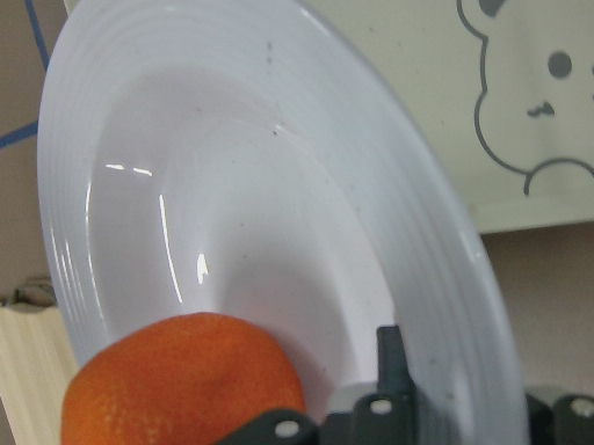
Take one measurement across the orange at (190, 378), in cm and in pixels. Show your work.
True size ≈ 6.6 cm
Edges: (73, 378), (297, 378)
Apparent size = 297 - 73 = 224 px
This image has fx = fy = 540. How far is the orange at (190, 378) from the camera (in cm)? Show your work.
Distance = focal length · true size / apparent size = 540 · 6.6 / 224 = 15.9 cm
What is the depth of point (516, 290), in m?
0.244
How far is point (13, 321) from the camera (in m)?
0.496
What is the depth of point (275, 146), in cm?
15.5
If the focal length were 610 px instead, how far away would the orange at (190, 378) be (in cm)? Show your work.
Distance = focal length · true size / apparent size = 610 · 6.6 / 224 = 18.0 cm
